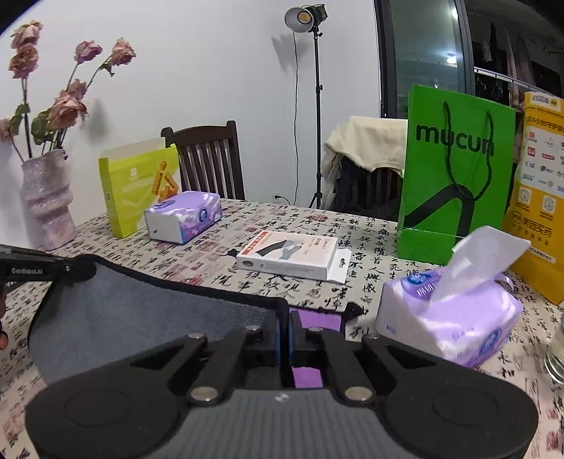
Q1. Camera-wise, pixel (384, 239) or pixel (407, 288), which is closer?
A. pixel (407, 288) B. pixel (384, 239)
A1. A.

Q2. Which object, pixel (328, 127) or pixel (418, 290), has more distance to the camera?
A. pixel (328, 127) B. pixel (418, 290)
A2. A.

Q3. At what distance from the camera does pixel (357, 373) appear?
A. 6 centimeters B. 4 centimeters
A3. A.

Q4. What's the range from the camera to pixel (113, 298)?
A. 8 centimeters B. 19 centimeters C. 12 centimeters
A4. B.

